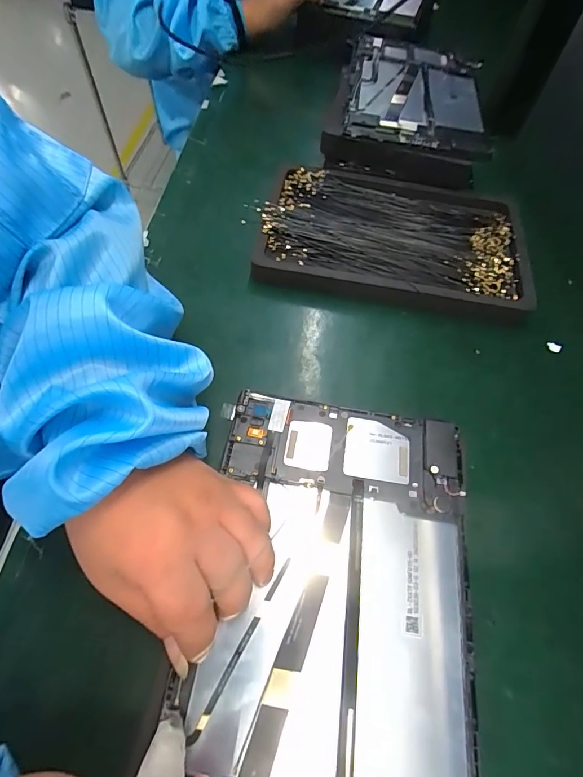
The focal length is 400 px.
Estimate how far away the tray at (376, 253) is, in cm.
38.7
